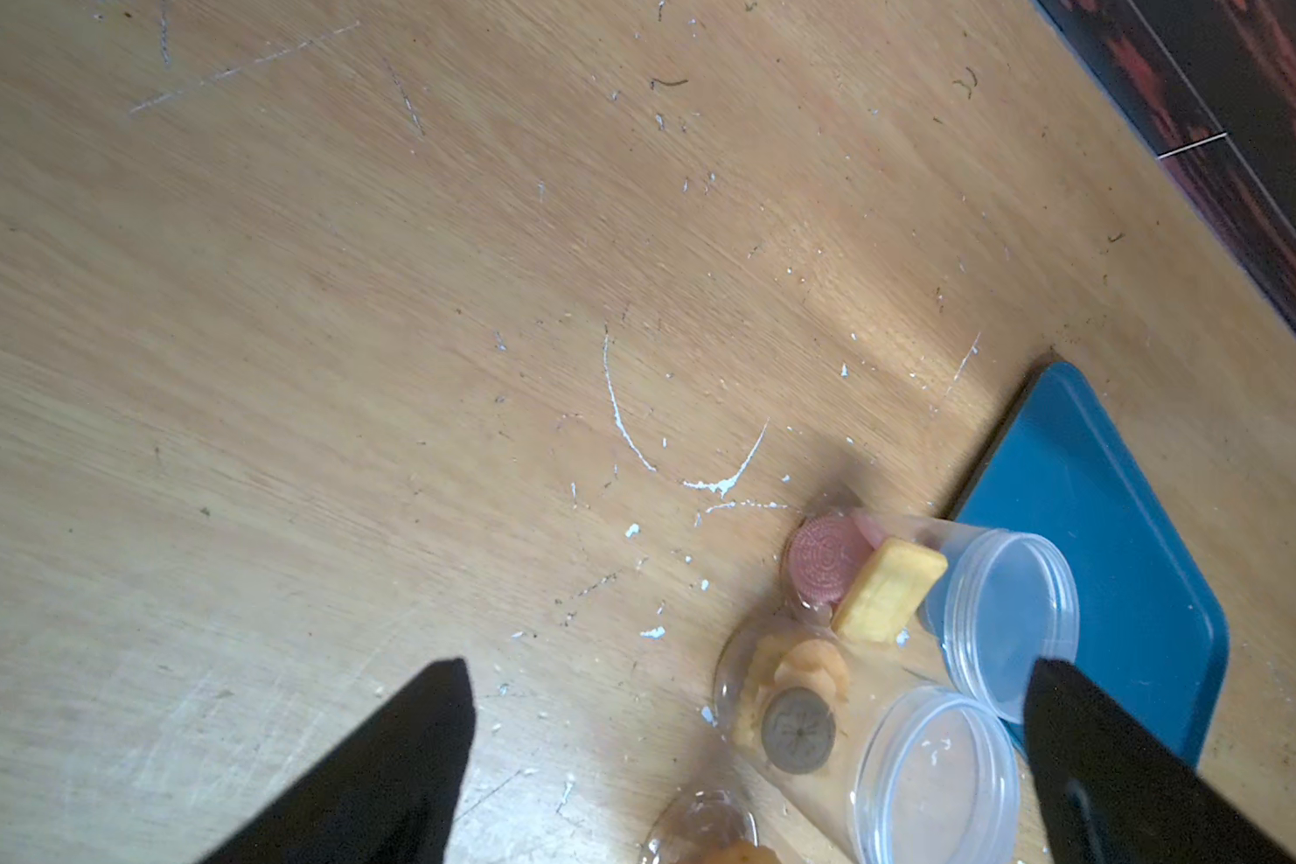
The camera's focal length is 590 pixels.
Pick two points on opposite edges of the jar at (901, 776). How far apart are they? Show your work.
Actual span ≈ 13.5 cm
Edges: (715, 683), (1015, 834)
Apparent span = √((1015 − 715)² + (834 − 683)²) = 336 px
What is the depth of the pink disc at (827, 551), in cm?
28.9
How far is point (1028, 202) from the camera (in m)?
0.454
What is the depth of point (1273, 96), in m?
0.471
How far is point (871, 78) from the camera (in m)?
0.389
